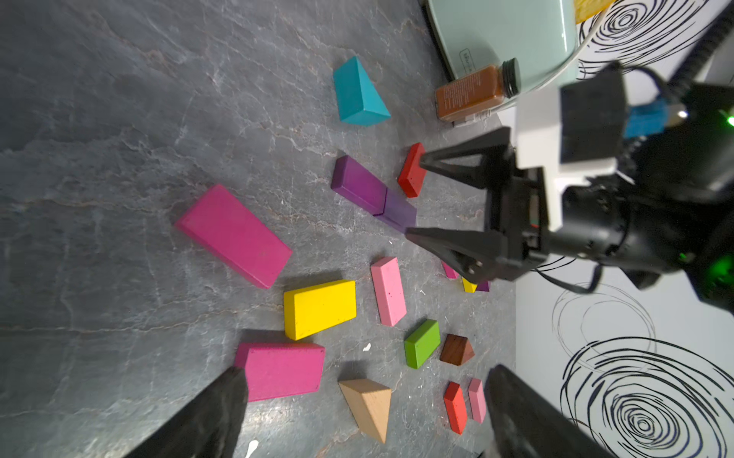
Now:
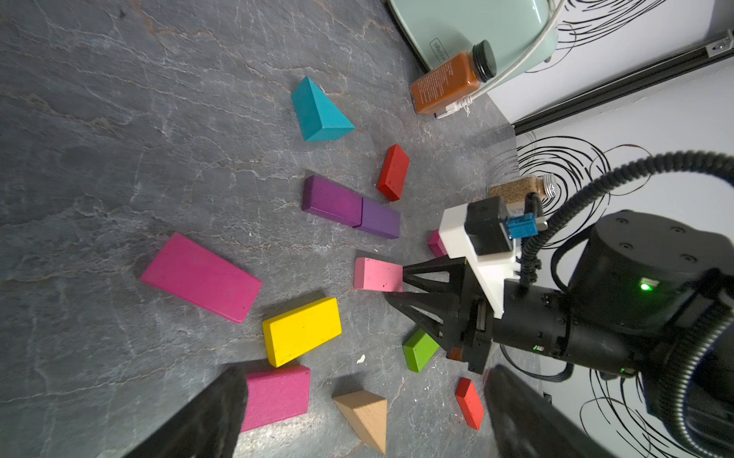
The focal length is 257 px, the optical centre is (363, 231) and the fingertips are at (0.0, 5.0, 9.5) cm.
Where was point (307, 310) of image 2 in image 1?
[328, 287]
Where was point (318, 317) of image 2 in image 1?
[336, 297]
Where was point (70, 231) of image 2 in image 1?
[113, 161]
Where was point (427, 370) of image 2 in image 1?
[423, 369]
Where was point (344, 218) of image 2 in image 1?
[369, 203]
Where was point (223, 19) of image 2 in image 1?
out of view
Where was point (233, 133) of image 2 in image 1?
[277, 97]
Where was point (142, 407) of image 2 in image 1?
[162, 359]
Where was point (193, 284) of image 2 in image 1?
[228, 240]
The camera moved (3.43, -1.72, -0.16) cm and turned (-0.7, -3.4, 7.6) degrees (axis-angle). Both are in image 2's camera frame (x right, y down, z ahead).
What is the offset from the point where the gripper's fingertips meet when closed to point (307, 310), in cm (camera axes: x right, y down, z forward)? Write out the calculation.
Same point in image 1: (328, 287)
Lens distortion: small
With the camera's turn undone = (328, 287) rotated by (0.7, 3.4, -7.6) degrees = (351, 287)
Disparity in x = 351 - 307 = 44 px
Pixels from centre = 351 - 363 = -12 px
Depth = (focal length * move right - pixels from centre * move ahead) / disparity = (257 * 3.43 - (-12) * (-0.16)) / 44 = (881.51 - 1.92) / 44 = 879.59 / 44 = 20.0 cm
Right of the camera: about -4.4 cm
Down from the camera: about 5.7 cm
From the fingertips = (right, down, depth) - fingertips = (-4.4, 5.7, 20.0) - (0.0, 5.0, 9.5) = (-4.4, 0.7, 10.5) cm
Between the fingers? no
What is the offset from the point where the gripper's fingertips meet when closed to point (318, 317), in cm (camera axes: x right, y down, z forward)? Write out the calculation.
Same point in image 1: (336, 297)
Lens distortion: small
With the camera's turn undone = (336, 297) rotated by (0.7, 3.4, -7.6) degrees = (360, 295)
Disparity in x = 360 - 318 = 42 px
Pixels from centre = 360 - 363 = -3 px
Depth = (focal length * move right - pixels from centre * move ahead) / disparity = (257 * 3.43 - (-3) * (-0.16)) / 42 = (881.51 - 0.48) / 42 = 881.03 / 42 = 21.0 cm
Right of the camera: about -3.7 cm
Down from the camera: about 6.6 cm
From the fingertips = (right, down, depth) - fingertips = (-3.7, 6.6, 21.0) - (0.0, 5.0, 9.5) = (-3.7, 1.6, 11.5) cm
Between the fingers? no
